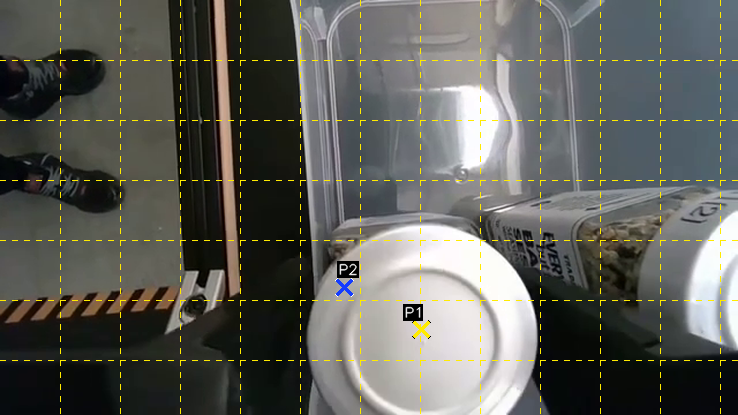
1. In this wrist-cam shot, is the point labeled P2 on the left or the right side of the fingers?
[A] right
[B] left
[B] left
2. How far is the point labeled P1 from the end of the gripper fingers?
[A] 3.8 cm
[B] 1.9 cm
[A] 3.8 cm
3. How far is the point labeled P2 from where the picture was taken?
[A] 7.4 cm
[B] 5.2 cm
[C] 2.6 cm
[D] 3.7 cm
[A] 7.4 cm
